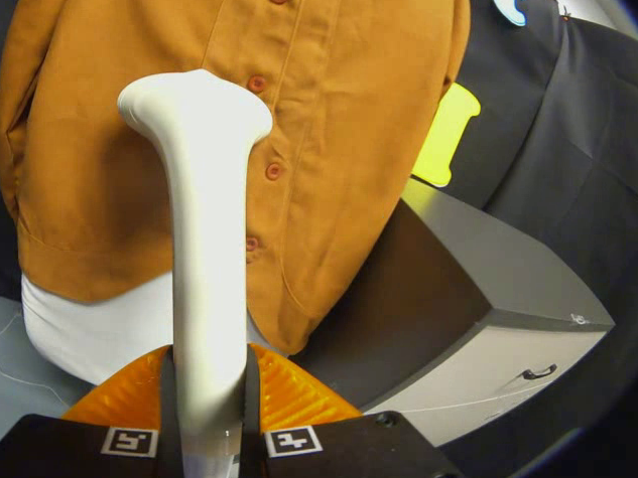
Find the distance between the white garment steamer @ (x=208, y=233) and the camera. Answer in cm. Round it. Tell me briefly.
The distance from the camera to the white garment steamer @ (x=208, y=233) is 12 cm.
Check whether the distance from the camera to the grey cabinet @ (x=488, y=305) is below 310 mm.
Yes
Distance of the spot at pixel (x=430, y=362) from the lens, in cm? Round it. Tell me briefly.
Looking through the camera, the spot at pixel (x=430, y=362) is about 20 cm away.
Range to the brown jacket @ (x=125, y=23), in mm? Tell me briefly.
The brown jacket @ (x=125, y=23) is at a depth of 171 mm.
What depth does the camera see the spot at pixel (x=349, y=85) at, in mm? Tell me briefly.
The spot at pixel (x=349, y=85) is at a depth of 256 mm.
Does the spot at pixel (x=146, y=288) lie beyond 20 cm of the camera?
Yes
